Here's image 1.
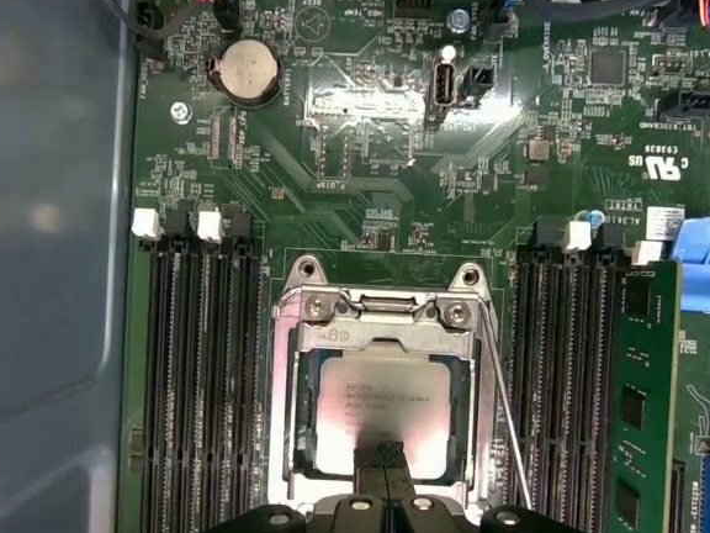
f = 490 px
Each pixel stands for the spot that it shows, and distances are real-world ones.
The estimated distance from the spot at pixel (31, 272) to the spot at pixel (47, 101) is 4.5 centimeters.
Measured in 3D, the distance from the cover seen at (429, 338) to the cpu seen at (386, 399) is 2.4 centimeters.
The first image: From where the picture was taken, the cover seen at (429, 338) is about 16.1 centimeters away.
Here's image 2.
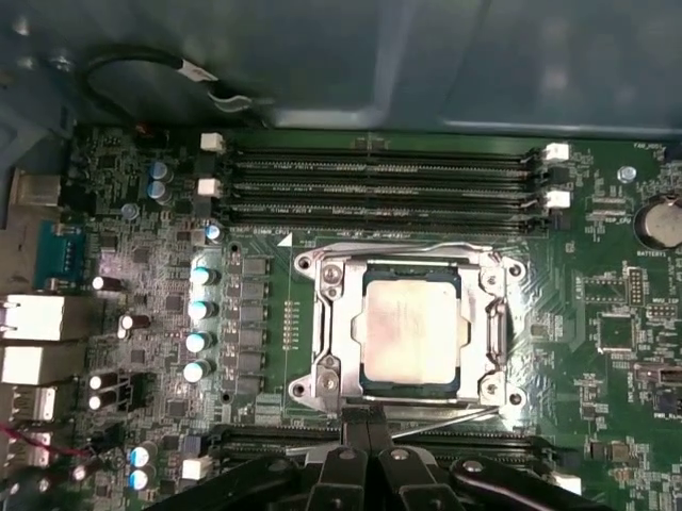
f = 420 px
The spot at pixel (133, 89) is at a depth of 16.6 centimeters.
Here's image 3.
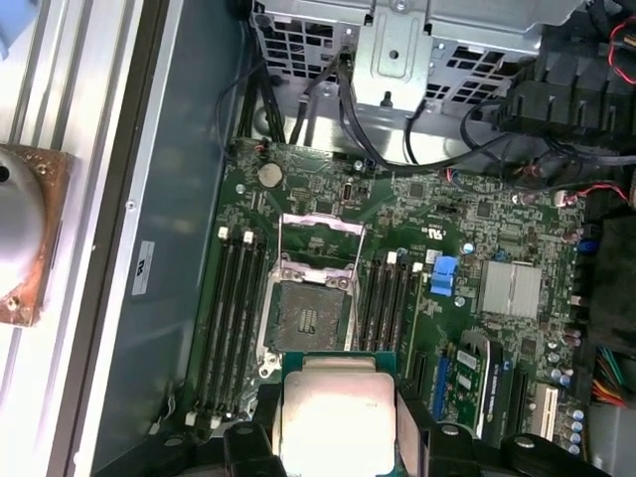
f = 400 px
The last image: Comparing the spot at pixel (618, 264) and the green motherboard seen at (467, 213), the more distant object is the green motherboard seen at (467, 213).
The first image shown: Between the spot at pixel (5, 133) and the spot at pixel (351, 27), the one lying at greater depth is the spot at pixel (351, 27).
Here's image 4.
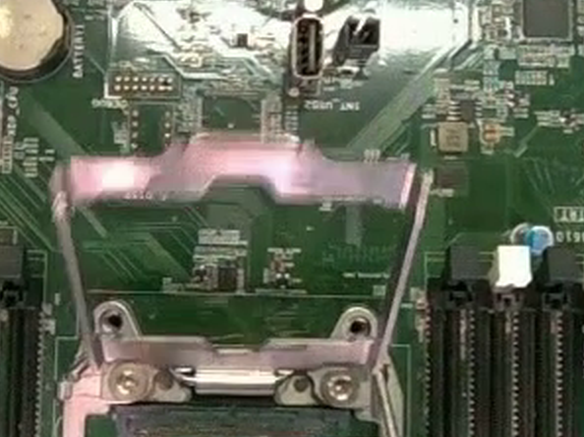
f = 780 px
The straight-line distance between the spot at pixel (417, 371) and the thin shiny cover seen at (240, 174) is 6.0 centimeters.
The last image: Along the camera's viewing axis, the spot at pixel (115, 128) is 17.8 centimeters out.
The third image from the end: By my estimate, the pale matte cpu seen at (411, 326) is 17.9 centimeters from the camera.
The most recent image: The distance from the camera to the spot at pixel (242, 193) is 17.9 centimeters.
